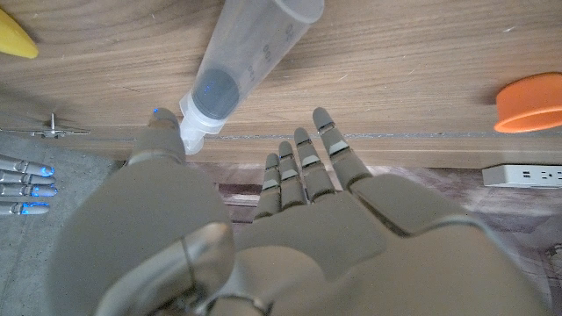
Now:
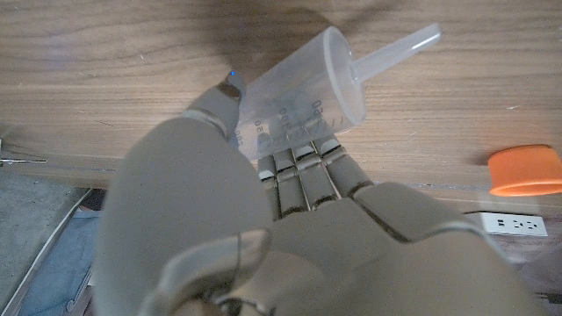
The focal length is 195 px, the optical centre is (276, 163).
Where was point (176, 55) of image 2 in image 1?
[181, 11]
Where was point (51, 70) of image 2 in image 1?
[84, 39]
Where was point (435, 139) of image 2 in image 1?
[434, 76]
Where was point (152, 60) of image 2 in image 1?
[161, 18]
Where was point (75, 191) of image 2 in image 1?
[114, 164]
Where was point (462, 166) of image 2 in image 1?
[471, 107]
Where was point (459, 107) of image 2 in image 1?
[452, 36]
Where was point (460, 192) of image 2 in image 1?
[475, 141]
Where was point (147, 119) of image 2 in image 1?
[165, 81]
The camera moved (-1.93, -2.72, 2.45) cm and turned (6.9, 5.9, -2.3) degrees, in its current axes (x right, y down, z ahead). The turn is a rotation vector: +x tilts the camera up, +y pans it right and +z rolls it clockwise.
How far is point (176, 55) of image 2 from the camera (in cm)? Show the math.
Match in image 1: (181, 11)
Lens distortion: small, but non-square pixels can throw off triangulation
Depth by eye ~ 13.8 cm
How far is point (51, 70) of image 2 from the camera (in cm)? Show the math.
Match in image 1: (84, 39)
Lens distortion: small, but non-square pixels can throw off triangulation
Depth by eye ~ 16.4 cm
